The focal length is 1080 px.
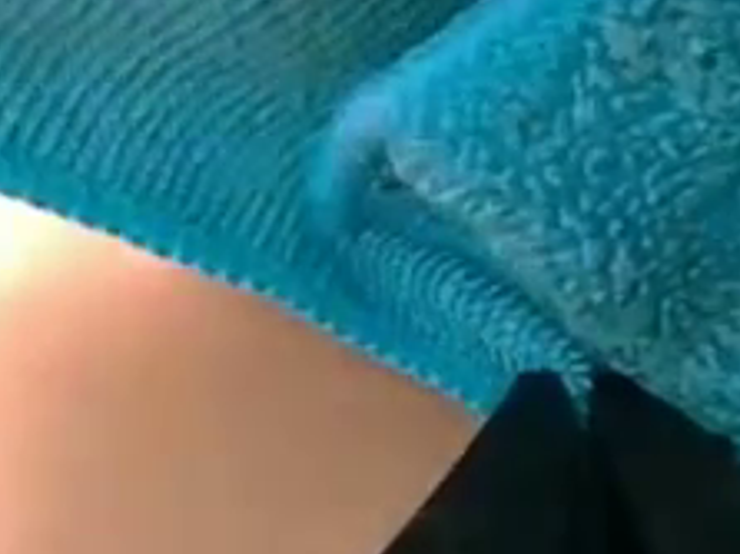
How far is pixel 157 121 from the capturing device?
100 mm

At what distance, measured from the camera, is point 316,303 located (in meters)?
0.11

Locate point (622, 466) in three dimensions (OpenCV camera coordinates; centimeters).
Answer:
(2.0, 1.5, 8.2)

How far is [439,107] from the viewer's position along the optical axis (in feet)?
0.31

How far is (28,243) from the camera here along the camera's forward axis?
4.73 inches

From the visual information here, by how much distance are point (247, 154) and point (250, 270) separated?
0.01 metres

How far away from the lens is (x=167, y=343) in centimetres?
11.4

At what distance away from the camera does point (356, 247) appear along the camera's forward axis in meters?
0.10

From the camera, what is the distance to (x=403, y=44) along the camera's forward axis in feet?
0.32

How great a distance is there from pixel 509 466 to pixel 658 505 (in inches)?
0.48

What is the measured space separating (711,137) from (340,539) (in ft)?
0.16

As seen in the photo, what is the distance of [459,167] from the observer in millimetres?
94

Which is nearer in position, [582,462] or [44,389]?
[582,462]

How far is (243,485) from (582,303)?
0.04m

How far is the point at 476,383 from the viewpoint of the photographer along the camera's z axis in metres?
0.11

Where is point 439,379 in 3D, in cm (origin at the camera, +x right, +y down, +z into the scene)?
(0.7, 1.0, 10.7)

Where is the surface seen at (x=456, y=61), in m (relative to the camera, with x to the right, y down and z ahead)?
(0.008, -0.019, 0.093)
